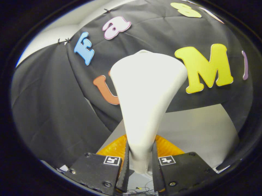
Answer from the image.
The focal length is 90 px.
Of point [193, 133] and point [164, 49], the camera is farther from point [164, 49].
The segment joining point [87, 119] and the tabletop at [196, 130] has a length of 74.0 cm.
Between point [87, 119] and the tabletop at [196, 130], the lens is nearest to the tabletop at [196, 130].
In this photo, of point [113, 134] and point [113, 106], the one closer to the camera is point [113, 134].
